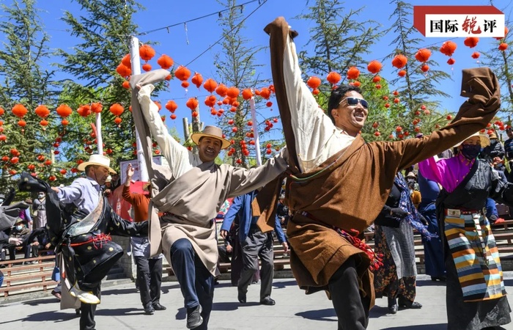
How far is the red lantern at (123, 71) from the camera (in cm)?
1074.2
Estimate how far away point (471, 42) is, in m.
13.172
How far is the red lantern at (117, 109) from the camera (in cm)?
1249.2
